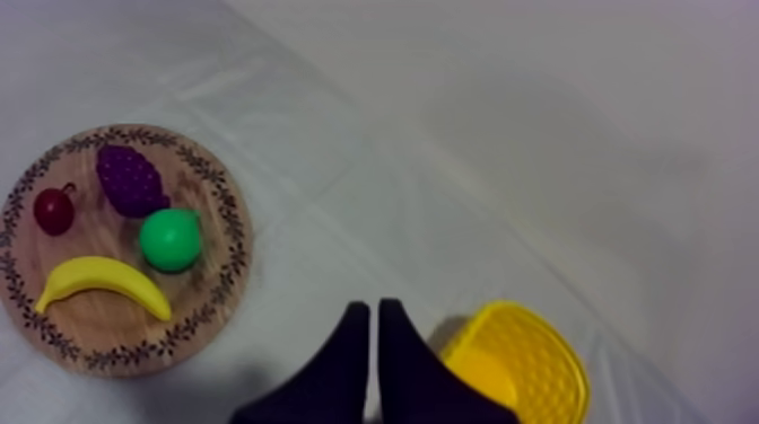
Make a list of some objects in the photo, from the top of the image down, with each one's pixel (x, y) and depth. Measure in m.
- purple toy grapes: [128, 179], 0.398 m
- red toy cherry: [53, 208], 0.355 m
- green toy fruit: [169, 239], 0.385 m
- yellow toy banana: [77, 274], 0.343 m
- round wooden board: [98, 333], 0.350 m
- yellow plastic basket: [506, 352], 0.501 m

